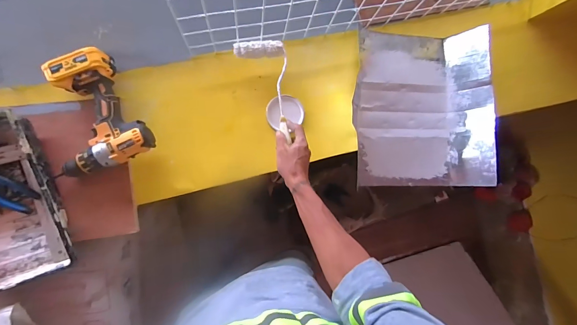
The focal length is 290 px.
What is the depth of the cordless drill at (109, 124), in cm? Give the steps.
Opposite edges: (76, 49), (110, 167)
Real size: about 25.7 cm
Size in the image = sqrt((110 - 76)^2 + (167 - 49)^2) = 123 px
Distance = focal length * real size / size in the image = 290 * 25.7 / 123 = 60.6 cm
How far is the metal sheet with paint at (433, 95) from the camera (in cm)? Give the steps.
Opposite edges: (426, 36), (426, 186)
Real size: about 38.0 cm
Size in the image = 186 - 36 = 150 px
Distance = focal length * real size / size in the image = 290 * 38.0 / 150 = 73.5 cm
